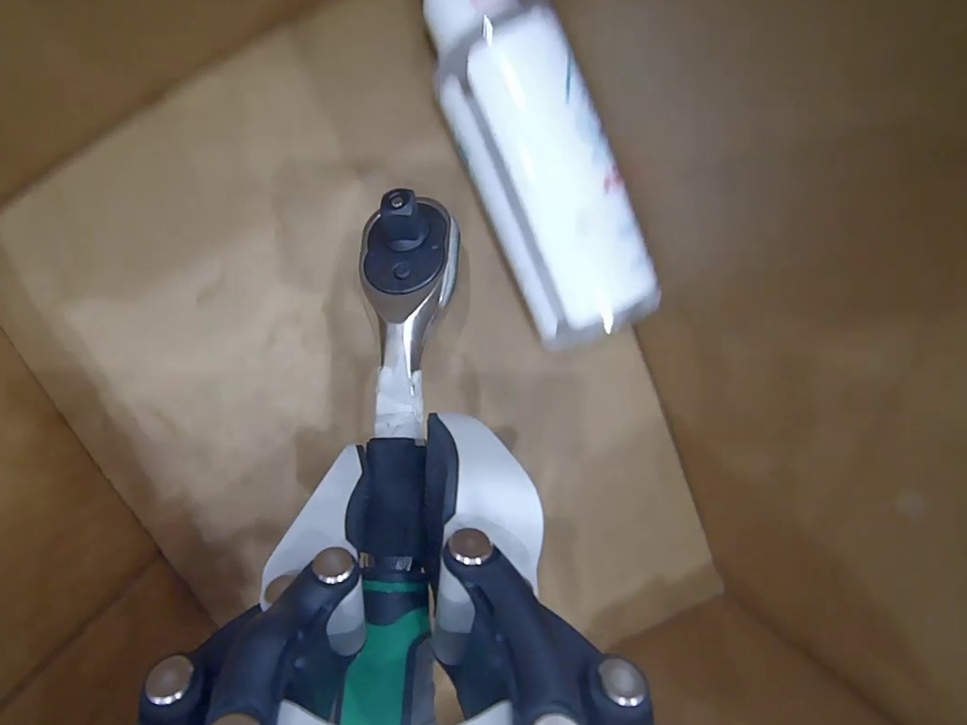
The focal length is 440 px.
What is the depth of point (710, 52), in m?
0.090
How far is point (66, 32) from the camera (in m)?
0.099
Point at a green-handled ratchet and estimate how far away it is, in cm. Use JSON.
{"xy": [407, 256], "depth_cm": 12.6}
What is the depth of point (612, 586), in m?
0.200
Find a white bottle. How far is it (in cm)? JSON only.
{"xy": [547, 193], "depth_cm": 13.6}
